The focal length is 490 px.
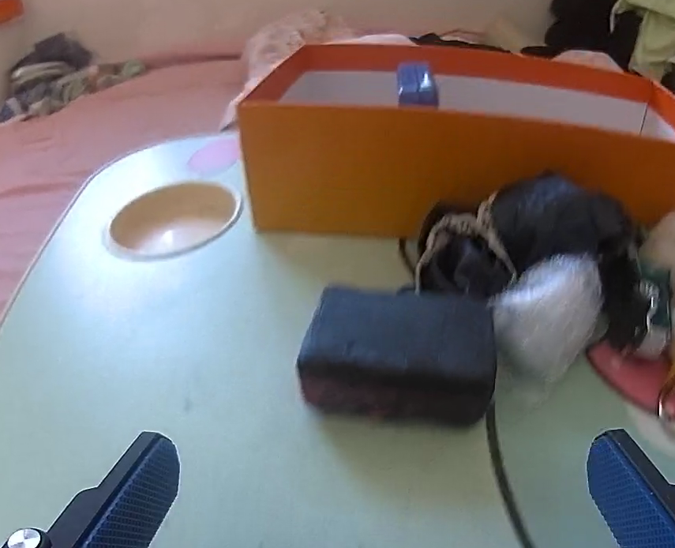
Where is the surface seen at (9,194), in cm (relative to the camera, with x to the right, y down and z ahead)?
(-57.5, -14.6, 71.6)

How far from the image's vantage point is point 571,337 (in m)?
0.15

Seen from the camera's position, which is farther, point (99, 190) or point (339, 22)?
point (339, 22)

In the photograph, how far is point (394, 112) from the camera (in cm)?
18.5

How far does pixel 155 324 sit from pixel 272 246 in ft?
0.22

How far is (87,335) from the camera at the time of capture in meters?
0.20

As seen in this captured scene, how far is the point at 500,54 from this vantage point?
26.5 cm

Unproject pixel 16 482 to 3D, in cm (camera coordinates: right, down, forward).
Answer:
(-11.5, 7.0, 13.5)

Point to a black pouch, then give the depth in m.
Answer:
(540, 224), 0.163 m

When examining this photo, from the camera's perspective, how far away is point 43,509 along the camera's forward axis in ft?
0.42

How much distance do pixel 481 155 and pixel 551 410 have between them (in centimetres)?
10.3

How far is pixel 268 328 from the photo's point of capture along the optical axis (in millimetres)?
191

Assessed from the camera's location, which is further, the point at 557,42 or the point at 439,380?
the point at 557,42

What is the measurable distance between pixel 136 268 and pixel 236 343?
82 millimetres

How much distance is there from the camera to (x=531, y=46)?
1.04m

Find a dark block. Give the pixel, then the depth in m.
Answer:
(394, 362), 0.134 m

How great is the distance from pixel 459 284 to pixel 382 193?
61 millimetres

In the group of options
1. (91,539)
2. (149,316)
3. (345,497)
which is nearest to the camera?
(91,539)

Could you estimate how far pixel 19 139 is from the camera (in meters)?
0.93
